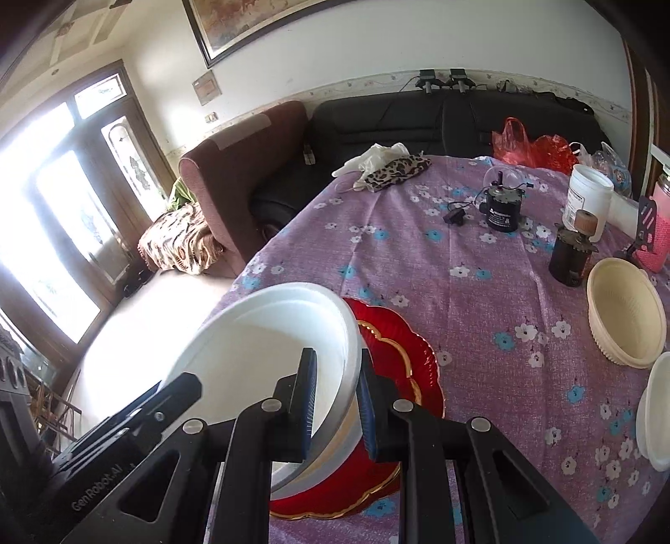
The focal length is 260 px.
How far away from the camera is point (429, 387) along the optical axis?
175 millimetres

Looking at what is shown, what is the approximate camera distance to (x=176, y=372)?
0.16 metres

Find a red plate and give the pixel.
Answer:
(401, 347)

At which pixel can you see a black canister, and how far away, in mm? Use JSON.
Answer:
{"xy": [502, 211], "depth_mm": 303}

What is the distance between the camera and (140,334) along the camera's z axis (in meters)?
1.65

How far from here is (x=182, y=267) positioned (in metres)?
1.83

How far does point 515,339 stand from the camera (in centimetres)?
21.6

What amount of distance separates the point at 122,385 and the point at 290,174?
1875 mm

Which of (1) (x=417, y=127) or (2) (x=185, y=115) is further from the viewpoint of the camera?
(2) (x=185, y=115)

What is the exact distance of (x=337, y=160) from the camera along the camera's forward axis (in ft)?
4.68

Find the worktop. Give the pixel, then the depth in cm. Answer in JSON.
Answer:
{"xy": [460, 293], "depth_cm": 27.6}

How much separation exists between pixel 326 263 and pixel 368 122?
50.21 inches

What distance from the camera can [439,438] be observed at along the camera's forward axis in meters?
0.06

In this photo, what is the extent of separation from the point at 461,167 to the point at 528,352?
45.1 centimetres

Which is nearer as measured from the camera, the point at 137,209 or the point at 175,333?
the point at 175,333

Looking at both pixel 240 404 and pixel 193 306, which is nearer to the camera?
pixel 240 404

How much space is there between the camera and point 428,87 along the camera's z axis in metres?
1.00

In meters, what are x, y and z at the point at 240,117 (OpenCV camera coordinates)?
(-0.783, -1.499, 1.784)

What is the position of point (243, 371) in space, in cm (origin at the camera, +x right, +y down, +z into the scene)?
(-6.5, 6.2, 17.7)

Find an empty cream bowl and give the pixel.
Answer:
[626, 317]

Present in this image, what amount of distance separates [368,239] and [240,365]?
0.914ft

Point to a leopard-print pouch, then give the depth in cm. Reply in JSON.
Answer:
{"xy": [398, 169], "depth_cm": 49.3}
